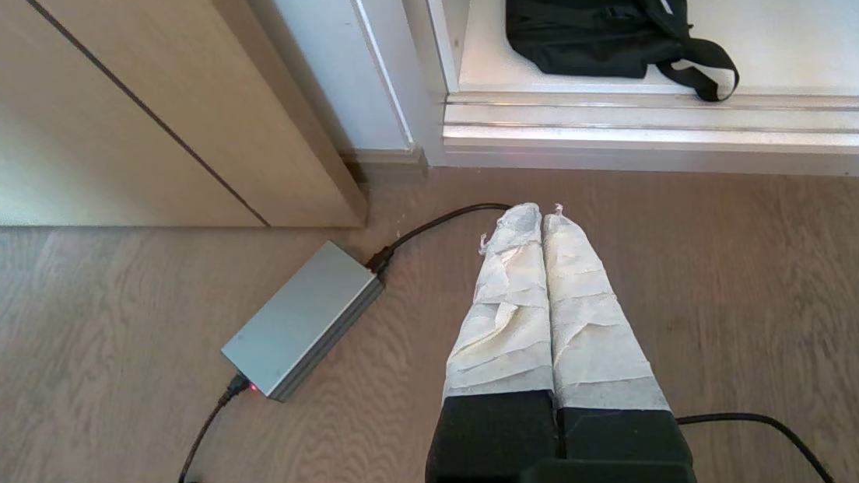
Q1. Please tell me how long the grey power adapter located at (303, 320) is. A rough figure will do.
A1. approx. 22 centimetres

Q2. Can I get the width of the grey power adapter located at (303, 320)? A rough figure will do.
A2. approx. 11 centimetres

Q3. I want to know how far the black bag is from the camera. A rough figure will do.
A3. approx. 77 centimetres

